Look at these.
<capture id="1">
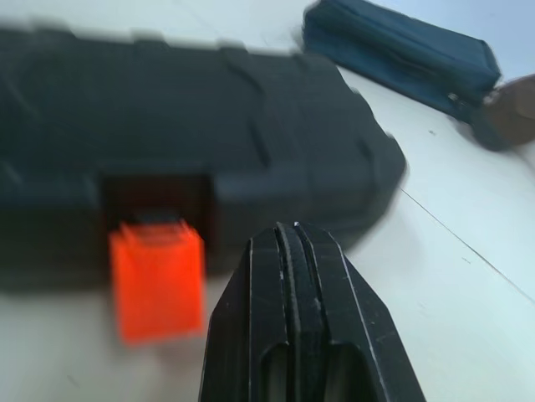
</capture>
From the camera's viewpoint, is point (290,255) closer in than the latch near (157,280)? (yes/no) Yes
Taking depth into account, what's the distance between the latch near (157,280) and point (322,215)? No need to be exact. Roughly 0.07 m
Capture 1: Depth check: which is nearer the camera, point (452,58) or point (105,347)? Point (105,347)
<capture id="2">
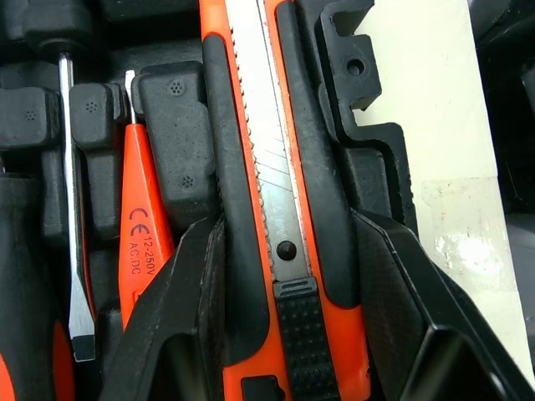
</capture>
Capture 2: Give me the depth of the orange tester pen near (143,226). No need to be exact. Roughly 0.10 m
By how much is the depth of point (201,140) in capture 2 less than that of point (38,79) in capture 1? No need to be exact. 0.04 m
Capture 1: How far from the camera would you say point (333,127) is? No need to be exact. Roughly 0.17 m
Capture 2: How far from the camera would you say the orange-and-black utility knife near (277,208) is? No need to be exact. Roughly 0.09 m
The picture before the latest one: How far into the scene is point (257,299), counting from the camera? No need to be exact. Roughly 0.06 m
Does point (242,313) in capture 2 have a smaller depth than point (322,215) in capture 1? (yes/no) Yes
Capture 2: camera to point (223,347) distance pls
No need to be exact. Roughly 0.08 m
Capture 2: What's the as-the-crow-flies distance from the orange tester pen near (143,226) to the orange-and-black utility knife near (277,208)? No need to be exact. Roughly 0.04 m
